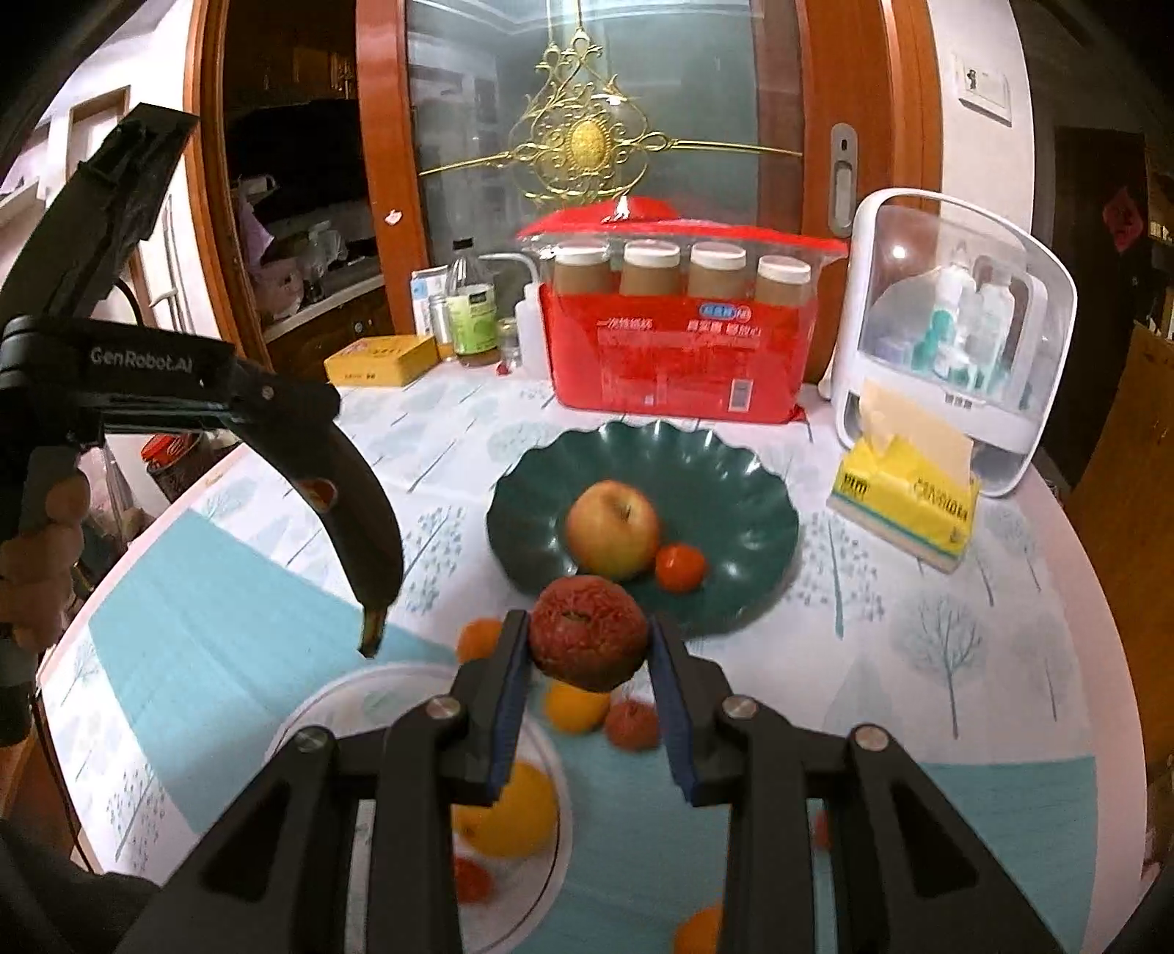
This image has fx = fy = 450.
Cropping away the lower part of the picture bit by bit, which of the apple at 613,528 or the rough red fruit at 629,726 is the last to remain? -> the apple
After exchanging the positions of the red pack and the rough red fruit at 629,726, would the camera see the rough red fruit at 629,726 as the nearer of the two? -> no
